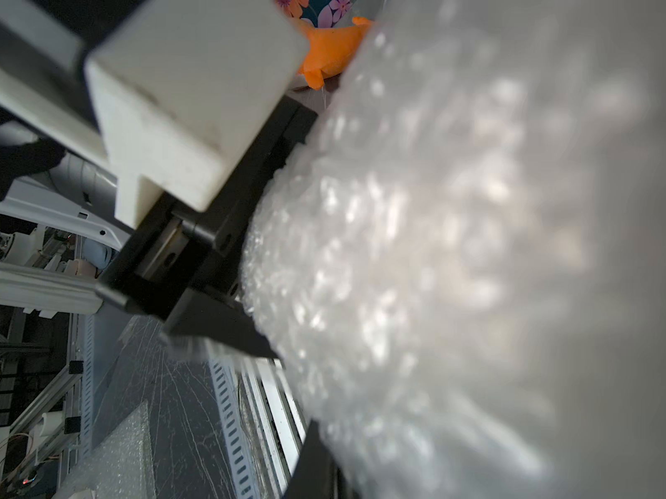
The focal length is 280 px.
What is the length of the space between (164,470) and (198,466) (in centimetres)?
7.9

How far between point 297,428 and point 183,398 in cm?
23.0

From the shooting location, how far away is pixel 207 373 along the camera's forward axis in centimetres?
45.3

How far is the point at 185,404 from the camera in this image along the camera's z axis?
1.497ft

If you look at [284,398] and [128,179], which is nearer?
[128,179]

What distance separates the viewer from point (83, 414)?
59.2cm

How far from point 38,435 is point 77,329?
0.227 metres

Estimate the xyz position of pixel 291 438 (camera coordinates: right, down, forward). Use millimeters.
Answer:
(-53, 223, 355)

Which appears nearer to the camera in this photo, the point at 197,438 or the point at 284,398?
the point at 284,398

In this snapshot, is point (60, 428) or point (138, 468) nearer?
point (138, 468)

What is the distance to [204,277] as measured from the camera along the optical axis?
0.112 metres

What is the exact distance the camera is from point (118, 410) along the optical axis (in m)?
0.538

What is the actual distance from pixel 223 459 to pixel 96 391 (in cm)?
41.4

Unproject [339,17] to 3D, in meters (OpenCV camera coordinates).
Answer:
(0.012, -0.471, 0.597)

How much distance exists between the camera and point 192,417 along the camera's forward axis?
17.36 inches

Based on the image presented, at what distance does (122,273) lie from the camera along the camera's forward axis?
0.102 metres

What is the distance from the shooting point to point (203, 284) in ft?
0.366
